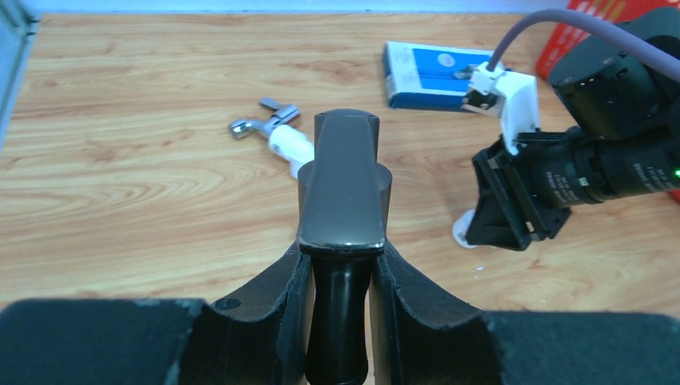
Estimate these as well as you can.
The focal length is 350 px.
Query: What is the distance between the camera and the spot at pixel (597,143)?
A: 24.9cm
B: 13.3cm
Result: A
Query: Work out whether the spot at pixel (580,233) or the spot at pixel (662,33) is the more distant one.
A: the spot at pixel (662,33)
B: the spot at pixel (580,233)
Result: B
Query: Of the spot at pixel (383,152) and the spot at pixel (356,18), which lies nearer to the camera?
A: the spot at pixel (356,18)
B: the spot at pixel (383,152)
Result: B
